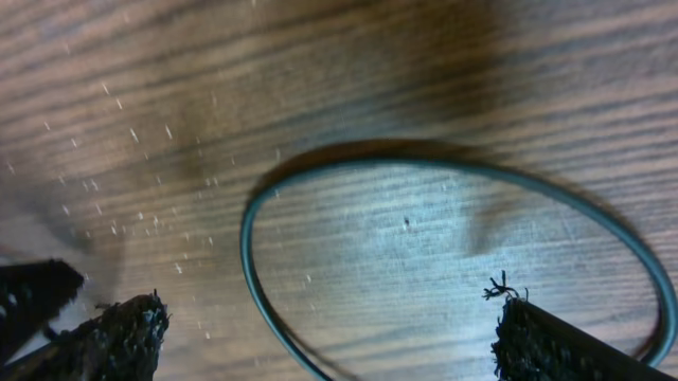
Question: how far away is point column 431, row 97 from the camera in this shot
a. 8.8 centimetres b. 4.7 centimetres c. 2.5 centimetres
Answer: a

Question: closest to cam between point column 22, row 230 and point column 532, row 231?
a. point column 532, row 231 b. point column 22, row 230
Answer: a

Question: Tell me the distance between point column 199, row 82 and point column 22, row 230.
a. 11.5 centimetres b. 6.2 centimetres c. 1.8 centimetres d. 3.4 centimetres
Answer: a

